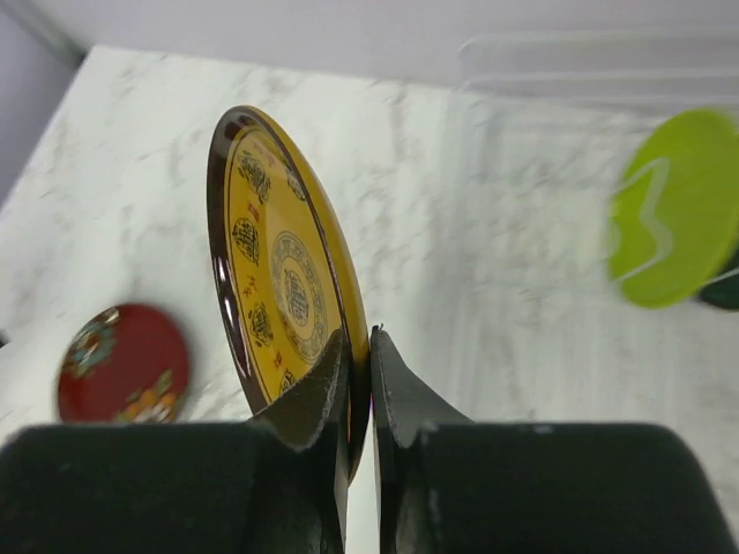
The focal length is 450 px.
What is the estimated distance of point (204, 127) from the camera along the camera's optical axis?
562 mm

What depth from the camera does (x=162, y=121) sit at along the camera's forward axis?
22.88 inches

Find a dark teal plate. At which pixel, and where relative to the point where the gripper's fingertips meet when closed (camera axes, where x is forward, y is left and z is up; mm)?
[726, 289], offset (183, -269, 12)

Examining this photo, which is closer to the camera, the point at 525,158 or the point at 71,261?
the point at 525,158

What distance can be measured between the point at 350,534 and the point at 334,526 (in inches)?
14.57

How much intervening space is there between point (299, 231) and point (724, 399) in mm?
384

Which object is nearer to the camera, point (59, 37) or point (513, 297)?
point (513, 297)

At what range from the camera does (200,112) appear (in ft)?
1.877

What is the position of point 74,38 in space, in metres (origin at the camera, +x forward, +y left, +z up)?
(0.655, 0.430, 0.351)

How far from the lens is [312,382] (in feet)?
0.326

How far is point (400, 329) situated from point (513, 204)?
16.7cm

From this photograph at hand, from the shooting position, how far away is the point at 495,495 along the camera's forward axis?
0.103ft

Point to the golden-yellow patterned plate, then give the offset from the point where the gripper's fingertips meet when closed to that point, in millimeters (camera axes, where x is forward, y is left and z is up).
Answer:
(282,260), offset (50, 36, 29)

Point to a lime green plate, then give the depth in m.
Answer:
(677, 208), 0.322 m

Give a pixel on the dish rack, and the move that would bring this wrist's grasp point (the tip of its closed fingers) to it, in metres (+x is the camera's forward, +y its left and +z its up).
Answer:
(577,59), offset (0.264, -0.196, 0.223)

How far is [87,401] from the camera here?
18.61 inches

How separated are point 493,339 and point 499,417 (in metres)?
0.068

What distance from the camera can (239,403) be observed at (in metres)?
0.446

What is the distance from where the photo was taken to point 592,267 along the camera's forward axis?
0.414 metres

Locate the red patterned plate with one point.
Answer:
[125,364]

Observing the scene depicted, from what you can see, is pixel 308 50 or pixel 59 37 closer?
pixel 308 50

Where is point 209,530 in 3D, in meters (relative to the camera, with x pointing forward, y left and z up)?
(0.030, 0.011, -0.017)
